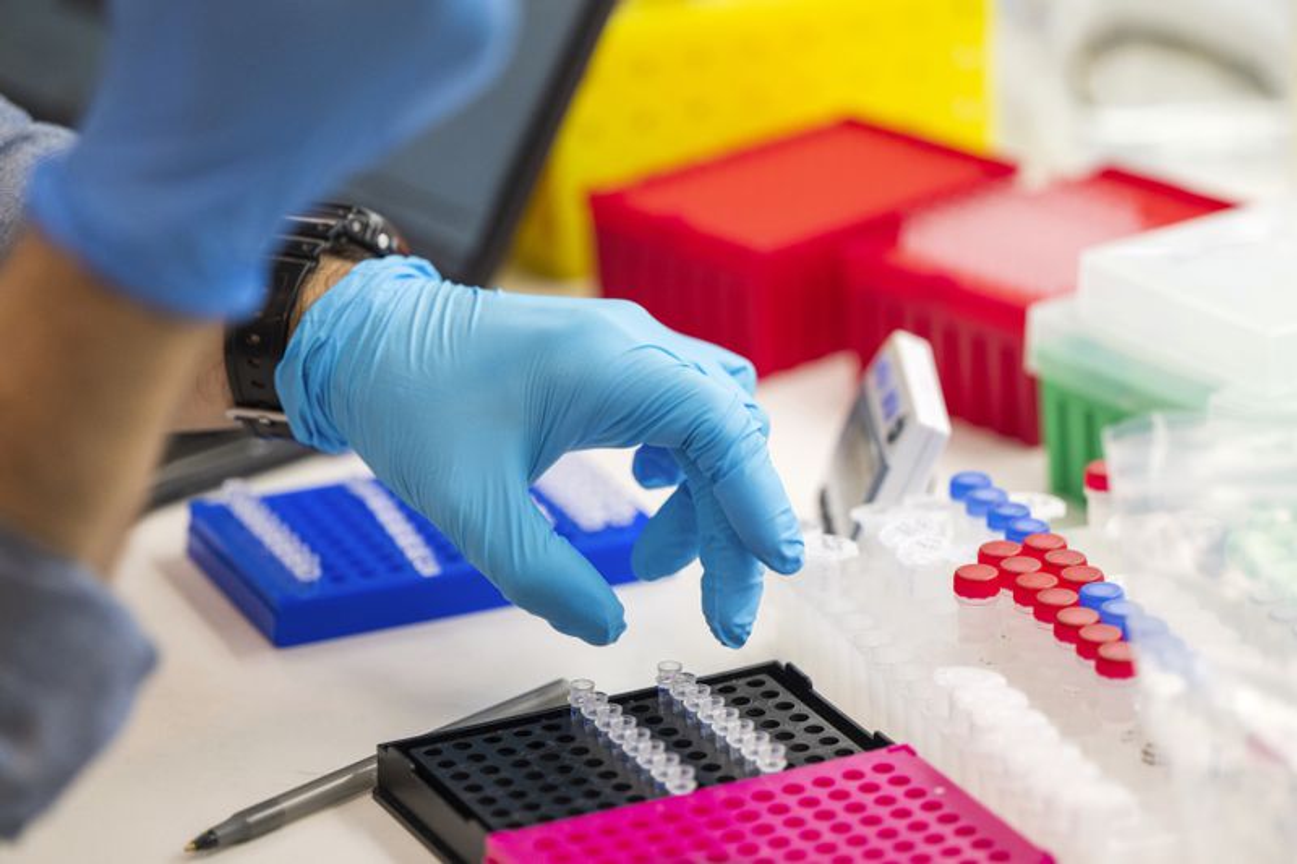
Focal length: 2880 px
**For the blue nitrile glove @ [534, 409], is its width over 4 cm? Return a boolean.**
true

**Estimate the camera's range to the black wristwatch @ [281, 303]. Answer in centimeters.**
Its depth is about 86.7 cm.

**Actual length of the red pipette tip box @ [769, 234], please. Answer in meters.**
Looks like 0.163 m.

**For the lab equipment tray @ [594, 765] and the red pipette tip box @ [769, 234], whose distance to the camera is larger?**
The red pipette tip box is deeper.

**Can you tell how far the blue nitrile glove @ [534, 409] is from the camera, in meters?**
It's roughly 0.826 m from the lens.

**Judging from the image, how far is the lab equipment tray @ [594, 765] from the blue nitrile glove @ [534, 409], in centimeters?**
Best guess: 11.2 cm.

